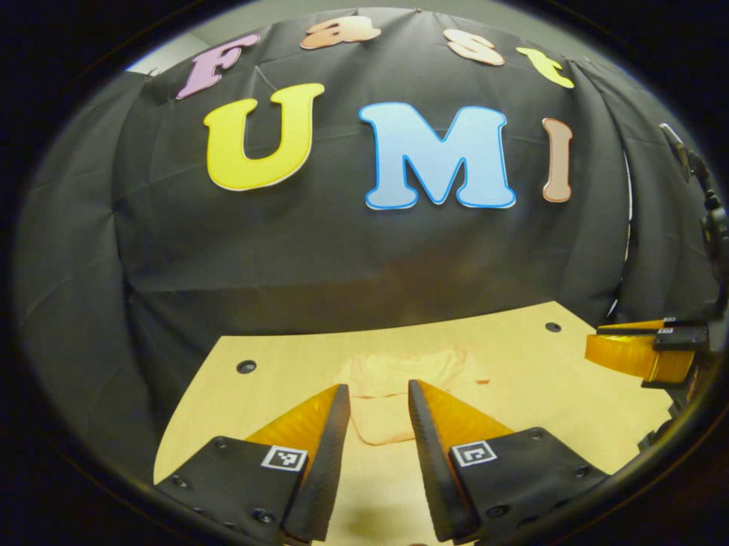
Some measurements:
What distance is the spot at pixel (550, 356) from the camera at? Reply in plain English. Answer: Roughly 43.8 cm from the viewpoint.
How much more depth does the spot at pixel (354, 200) have than the spot at pixel (278, 452)? Reply in plain English. Answer: About 52.2 cm further away.
camera to the spot at pixel (313, 249) distance pls
Reply in plain English. Answer: Estimated at 61.4 cm.
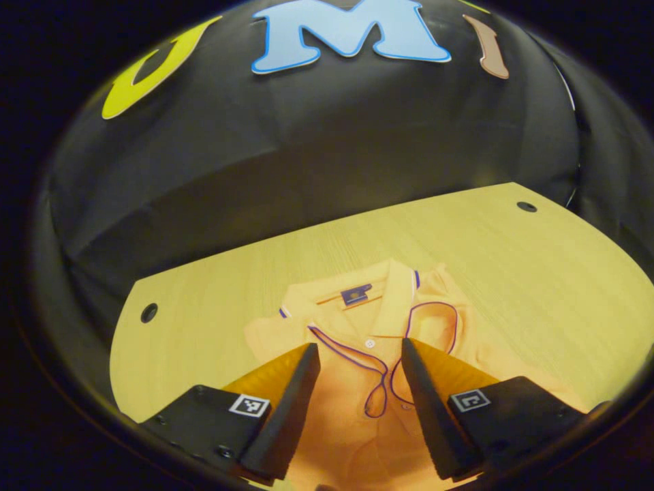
What distance is the spot at pixel (438, 93) from the camera at? Reply in plain English. Answer: Roughly 30.9 cm from the viewpoint.
camera to the spot at pixel (506, 180) distance pls
Reply in plain English. Answer: Estimated at 46.2 cm.
